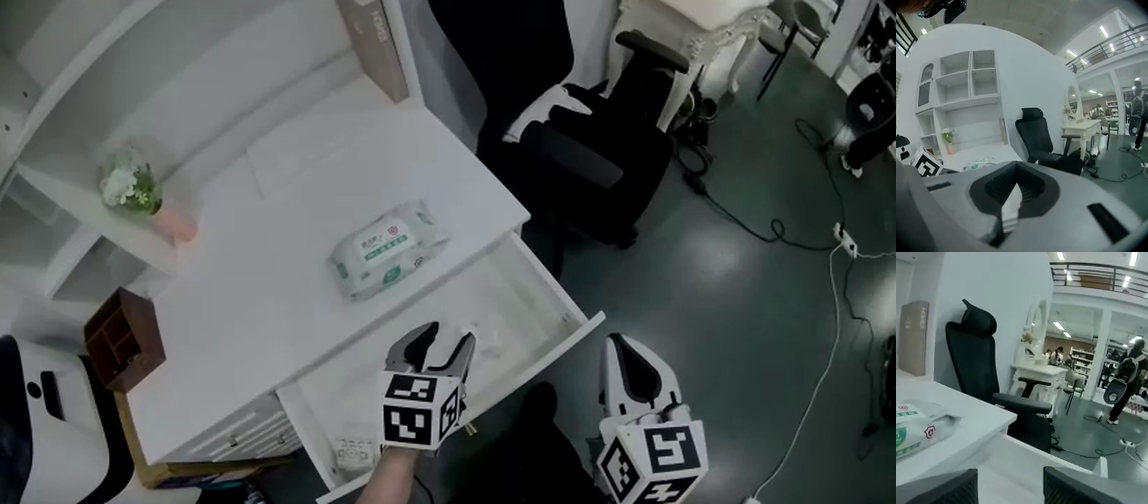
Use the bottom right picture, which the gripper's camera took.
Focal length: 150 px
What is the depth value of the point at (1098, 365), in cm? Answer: 356.8 centimeters
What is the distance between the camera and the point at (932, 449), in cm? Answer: 17.3 centimeters
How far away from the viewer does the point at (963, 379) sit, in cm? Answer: 68.0 centimeters
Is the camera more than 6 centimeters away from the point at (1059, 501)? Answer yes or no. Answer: Yes
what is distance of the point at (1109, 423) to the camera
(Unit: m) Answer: 2.434 meters
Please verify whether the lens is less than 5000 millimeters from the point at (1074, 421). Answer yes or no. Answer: Yes
